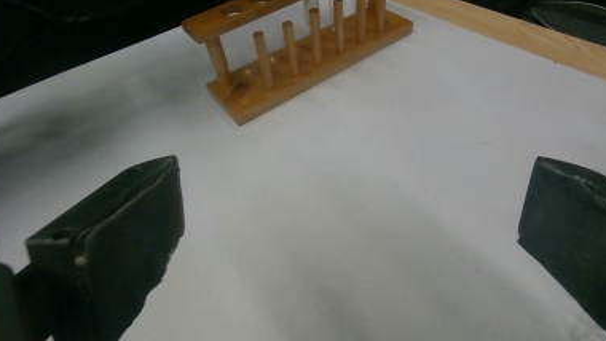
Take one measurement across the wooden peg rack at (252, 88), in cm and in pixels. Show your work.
Physical span ≈ 19.6 cm
Edge pixels: (216, 70), (384, 1)
Span in the image = √((384 - 216)² + (70 - 1)²) = 182 px
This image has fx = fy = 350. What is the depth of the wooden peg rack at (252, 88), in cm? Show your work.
Distance = focal length · physical span / span in the image = 350 · 19.6 / 182 = 37.7 cm
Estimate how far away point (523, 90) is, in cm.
32.9
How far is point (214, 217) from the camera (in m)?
0.265
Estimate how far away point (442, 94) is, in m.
0.335
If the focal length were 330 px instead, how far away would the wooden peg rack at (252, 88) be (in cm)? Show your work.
Distance = focal length · physical span / span in the image = 330 · 19.6 / 182 = 35.5 cm
